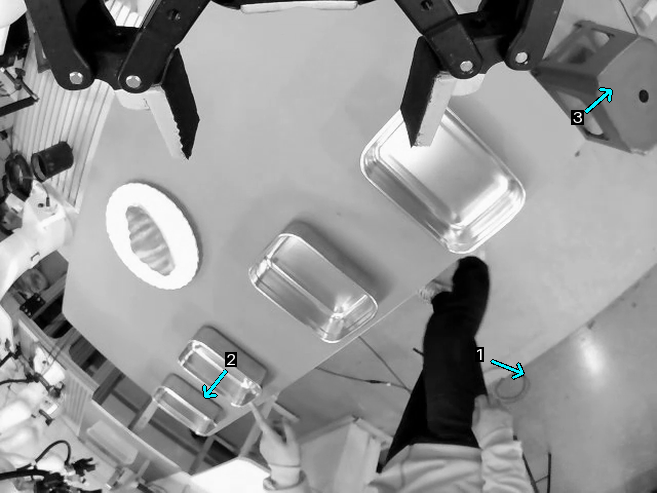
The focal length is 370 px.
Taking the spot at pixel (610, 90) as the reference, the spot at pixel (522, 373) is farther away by 0.998 m.
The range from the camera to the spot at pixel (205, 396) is 0.876 m.
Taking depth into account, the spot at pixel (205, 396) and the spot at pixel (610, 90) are 1.291 m apart.
